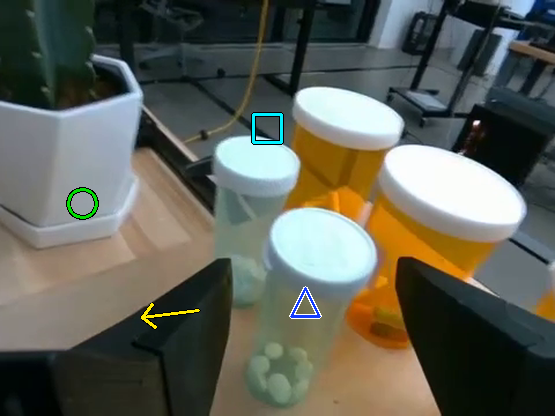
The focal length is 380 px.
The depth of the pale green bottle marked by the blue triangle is 85 millimeters.
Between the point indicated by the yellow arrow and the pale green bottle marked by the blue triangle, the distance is 35 millimeters.
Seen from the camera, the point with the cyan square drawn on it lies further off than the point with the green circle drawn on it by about 2211 millimeters.
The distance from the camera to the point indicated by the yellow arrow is 69 millimeters.
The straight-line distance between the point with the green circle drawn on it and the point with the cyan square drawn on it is 2277 millimeters.
